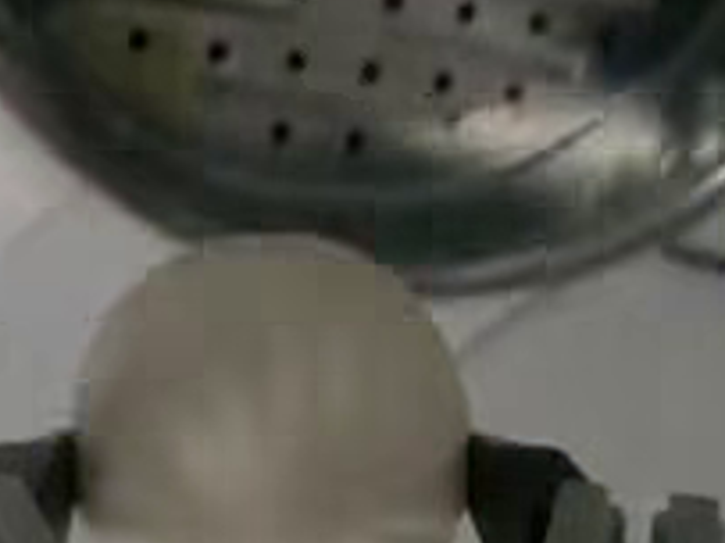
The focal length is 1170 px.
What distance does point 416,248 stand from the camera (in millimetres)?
330

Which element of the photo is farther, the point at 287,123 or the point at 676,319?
the point at 676,319

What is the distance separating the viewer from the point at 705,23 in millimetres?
375

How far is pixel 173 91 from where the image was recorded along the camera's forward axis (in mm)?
350

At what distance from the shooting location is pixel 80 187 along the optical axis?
298 mm

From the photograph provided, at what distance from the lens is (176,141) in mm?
356

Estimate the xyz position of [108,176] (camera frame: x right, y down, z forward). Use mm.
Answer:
(-63, -23, 282)

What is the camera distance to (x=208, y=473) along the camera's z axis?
21.6 centimetres

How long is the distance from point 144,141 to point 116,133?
24 mm

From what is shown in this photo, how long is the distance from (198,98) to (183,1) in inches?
1.17

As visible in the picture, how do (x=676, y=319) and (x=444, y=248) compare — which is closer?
(x=444, y=248)

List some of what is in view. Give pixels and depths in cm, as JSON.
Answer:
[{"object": "baozi", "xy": [262, 405], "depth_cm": 21.9}]

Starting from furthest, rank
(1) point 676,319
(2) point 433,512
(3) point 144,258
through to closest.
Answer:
(1) point 676,319 → (3) point 144,258 → (2) point 433,512

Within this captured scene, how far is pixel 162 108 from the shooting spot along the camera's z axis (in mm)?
351

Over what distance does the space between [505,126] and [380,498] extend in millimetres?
185

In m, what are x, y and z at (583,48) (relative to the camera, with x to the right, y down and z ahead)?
(0.069, -0.072, 0.380)

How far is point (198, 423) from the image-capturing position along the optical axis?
21.7cm

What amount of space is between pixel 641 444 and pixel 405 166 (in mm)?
316
